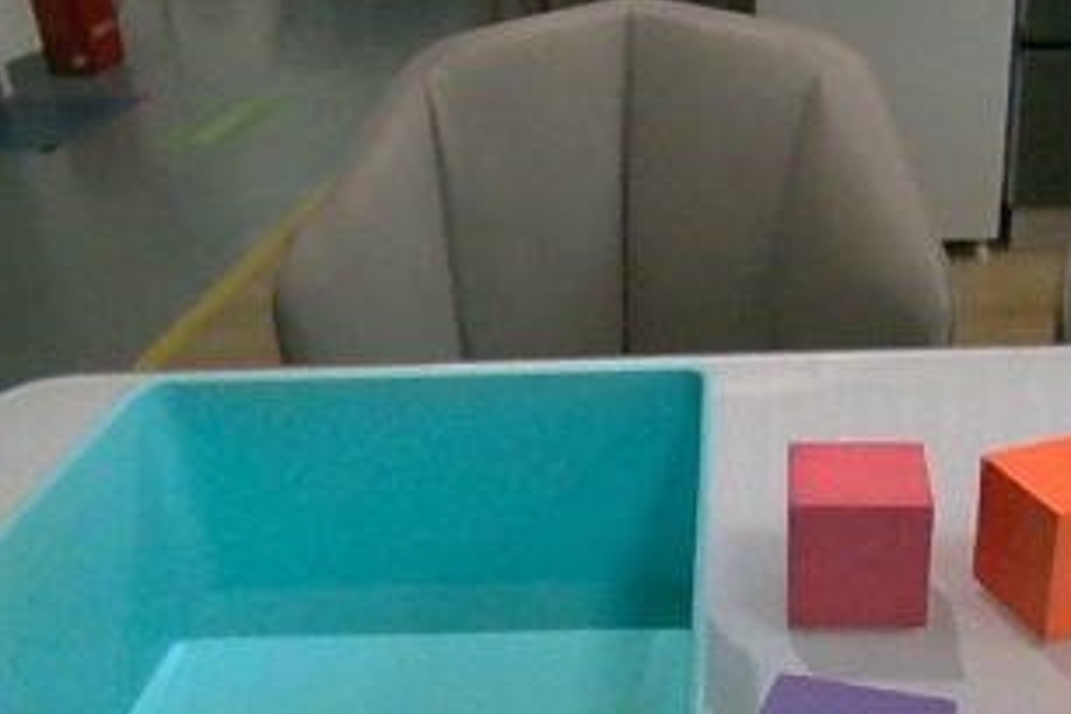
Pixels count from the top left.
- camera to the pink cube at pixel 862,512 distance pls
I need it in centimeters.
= 55.6
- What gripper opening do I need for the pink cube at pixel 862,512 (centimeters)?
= 5.7
